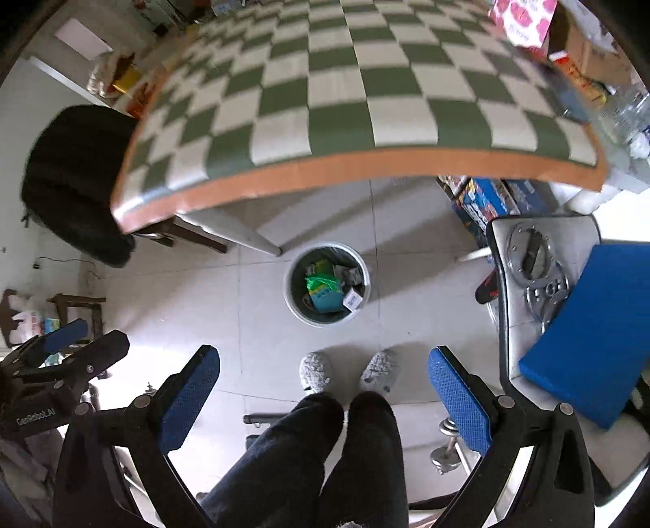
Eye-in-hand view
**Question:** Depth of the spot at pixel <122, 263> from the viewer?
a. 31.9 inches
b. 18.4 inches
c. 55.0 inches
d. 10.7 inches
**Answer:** a

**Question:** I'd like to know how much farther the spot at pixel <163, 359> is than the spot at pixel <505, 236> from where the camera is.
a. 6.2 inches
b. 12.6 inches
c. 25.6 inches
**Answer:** c

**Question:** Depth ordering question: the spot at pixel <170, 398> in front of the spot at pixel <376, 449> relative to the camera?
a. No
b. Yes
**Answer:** b

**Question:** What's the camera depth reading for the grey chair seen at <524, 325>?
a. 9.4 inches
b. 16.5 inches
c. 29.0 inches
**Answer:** b

